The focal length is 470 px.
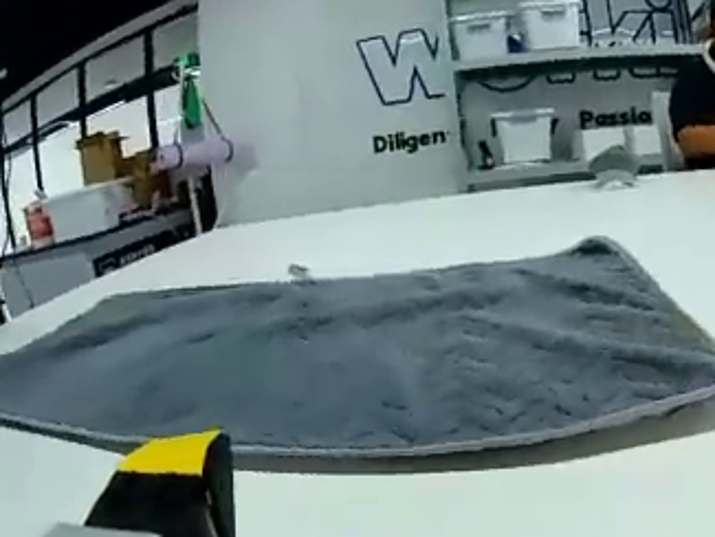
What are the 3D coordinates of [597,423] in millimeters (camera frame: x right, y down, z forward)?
(107, 76, 187)

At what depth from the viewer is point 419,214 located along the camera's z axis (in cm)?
91.2

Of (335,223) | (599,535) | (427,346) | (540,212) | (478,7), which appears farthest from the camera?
(478,7)

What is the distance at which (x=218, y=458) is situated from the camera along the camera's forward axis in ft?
0.34

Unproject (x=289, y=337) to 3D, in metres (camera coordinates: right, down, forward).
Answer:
(-0.060, 0.059, 0.391)

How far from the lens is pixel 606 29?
8.398ft

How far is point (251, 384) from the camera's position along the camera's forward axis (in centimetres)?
31.7

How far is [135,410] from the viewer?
298mm

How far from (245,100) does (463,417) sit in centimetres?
320.3

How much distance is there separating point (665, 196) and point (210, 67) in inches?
125.26

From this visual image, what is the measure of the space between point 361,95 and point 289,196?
0.86 metres

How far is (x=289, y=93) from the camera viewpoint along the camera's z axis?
3.00 metres

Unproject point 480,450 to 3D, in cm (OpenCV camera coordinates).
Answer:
(5.4, 8.8, 20.5)

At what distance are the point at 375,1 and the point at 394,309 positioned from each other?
3.09 metres

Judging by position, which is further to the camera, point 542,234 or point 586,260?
point 542,234

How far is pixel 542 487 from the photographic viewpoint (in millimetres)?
167

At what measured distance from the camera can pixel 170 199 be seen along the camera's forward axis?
3014 millimetres

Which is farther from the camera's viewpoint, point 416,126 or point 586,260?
point 416,126

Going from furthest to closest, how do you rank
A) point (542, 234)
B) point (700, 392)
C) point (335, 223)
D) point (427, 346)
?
point (335, 223) > point (542, 234) > point (427, 346) > point (700, 392)

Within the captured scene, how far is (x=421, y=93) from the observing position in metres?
2.96

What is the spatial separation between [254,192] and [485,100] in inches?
67.96

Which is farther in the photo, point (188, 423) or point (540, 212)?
point (540, 212)

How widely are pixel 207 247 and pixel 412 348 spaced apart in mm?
784
